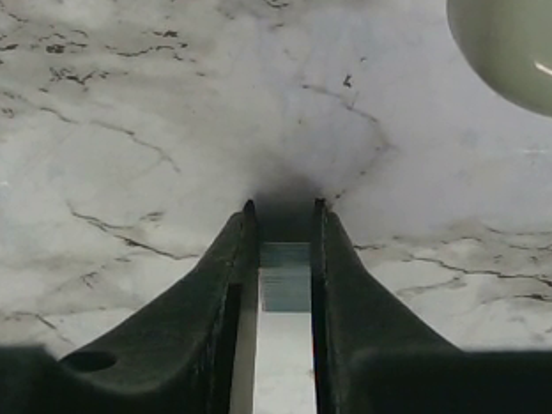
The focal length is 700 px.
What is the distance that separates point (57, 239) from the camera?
16.1 cm

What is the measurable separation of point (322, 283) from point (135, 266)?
73 mm

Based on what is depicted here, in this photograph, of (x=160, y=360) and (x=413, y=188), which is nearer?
(x=160, y=360)

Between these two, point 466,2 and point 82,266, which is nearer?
point 466,2

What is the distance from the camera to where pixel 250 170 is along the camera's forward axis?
5.65 inches

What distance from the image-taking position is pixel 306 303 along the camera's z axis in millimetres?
167

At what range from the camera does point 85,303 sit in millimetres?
175

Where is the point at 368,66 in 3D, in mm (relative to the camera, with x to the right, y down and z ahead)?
(17, -26, 125)

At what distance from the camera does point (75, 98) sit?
135mm

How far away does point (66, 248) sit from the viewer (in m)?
0.162

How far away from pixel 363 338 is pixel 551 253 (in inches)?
3.44

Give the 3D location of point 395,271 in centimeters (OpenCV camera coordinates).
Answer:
(2.7, 1.5, 16.0)

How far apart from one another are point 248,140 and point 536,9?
0.081 meters

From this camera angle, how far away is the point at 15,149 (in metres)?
0.144

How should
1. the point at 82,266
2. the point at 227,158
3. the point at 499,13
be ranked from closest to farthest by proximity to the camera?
1. the point at 499,13
2. the point at 227,158
3. the point at 82,266

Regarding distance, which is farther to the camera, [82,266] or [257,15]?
[82,266]

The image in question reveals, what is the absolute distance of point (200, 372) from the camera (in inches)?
2.87

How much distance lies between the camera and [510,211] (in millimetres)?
146

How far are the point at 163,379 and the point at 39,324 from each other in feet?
0.417

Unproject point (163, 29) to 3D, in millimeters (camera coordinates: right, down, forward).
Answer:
(-20, -32, 123)

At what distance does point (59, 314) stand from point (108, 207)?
0.040 metres

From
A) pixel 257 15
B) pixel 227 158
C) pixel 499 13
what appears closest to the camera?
pixel 499 13
